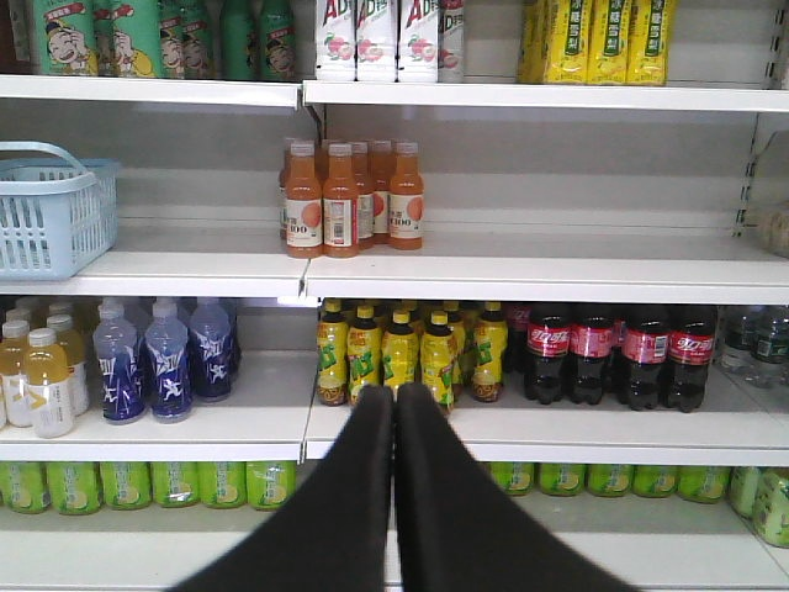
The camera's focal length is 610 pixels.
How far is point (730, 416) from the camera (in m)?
1.172
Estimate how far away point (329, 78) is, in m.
0.950
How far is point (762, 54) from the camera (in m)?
1.180
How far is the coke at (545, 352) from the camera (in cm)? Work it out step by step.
Real size ~ 7.1 cm
Edges: (528, 351), (566, 354)
Size in the image = sqrt((566 - 528)**2 + (354 - 351)**2) = 38 px
Distance from the camera = focal length * real size / size in the image = 610 * 7.1 / 38 = 114.0 cm
